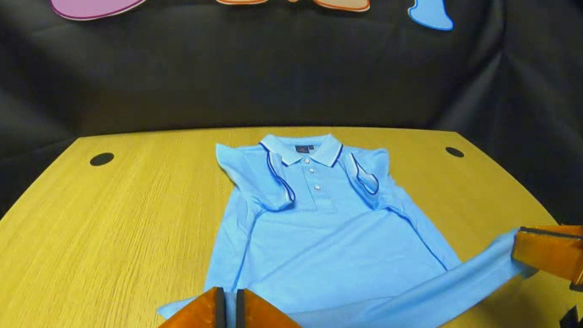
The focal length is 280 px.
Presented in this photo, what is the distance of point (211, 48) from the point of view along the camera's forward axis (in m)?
0.49

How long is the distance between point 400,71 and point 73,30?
0.74 m

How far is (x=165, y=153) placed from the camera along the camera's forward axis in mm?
482

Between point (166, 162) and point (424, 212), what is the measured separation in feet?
1.47

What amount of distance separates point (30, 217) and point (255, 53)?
0.54 meters

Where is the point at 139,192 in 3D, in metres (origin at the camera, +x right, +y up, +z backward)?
(-0.231, -0.048, -0.366)

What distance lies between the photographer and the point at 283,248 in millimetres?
295

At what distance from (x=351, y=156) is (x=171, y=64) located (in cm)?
40.7

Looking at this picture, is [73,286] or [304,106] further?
[304,106]

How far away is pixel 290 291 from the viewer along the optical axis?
24.2cm

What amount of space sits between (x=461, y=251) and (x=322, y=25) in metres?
0.52

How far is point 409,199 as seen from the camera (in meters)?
0.39

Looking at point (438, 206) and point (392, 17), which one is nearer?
point (438, 206)

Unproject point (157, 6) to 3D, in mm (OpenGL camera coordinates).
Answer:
(-235, 358, -396)

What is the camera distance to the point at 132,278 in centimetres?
22.7

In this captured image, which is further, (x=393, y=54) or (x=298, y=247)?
(x=393, y=54)

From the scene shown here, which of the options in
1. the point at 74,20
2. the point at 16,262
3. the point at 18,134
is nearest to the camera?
the point at 16,262

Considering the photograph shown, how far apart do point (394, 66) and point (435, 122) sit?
24.5 centimetres

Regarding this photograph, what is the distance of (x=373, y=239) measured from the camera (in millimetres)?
318

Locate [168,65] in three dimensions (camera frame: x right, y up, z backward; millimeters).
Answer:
(-240, 235, -482)

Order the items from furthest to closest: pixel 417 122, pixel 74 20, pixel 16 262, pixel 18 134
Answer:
1. pixel 417 122
2. pixel 18 134
3. pixel 74 20
4. pixel 16 262

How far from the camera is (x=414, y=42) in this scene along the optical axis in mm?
560

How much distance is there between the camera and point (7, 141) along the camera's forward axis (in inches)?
15.27
